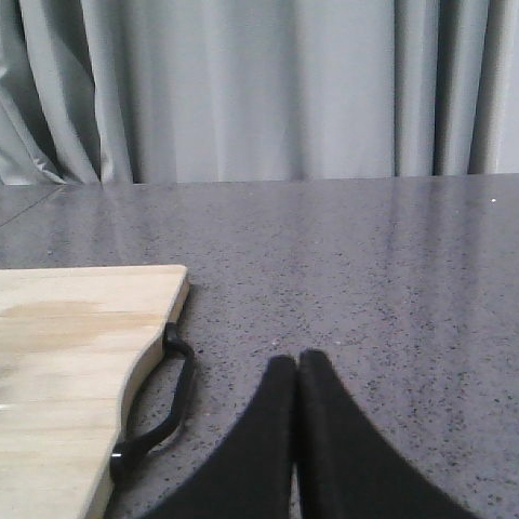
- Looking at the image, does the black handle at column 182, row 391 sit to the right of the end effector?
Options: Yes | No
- No
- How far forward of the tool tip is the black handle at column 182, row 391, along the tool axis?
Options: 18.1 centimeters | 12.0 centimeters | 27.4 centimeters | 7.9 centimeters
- 12.0 centimeters
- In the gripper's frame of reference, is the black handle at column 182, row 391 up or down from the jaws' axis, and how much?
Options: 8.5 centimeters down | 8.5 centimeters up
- 8.5 centimeters down
